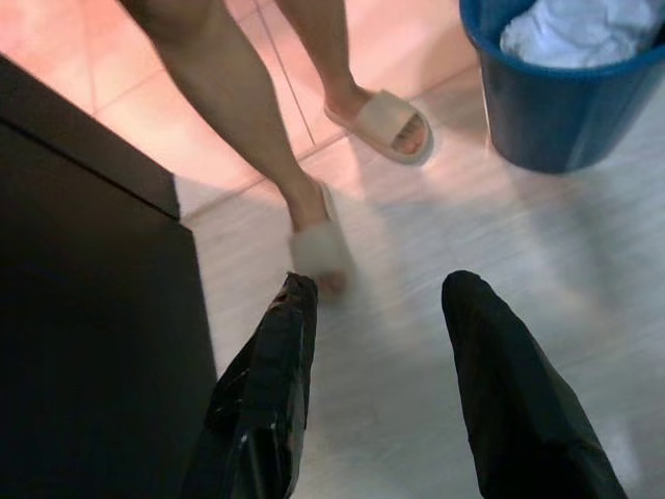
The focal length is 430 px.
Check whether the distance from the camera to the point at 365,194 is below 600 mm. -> no
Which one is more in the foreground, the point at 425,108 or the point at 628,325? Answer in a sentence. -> It's the point at 628,325.
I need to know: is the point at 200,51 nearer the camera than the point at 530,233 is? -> yes
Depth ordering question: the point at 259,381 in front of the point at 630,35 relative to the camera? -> yes
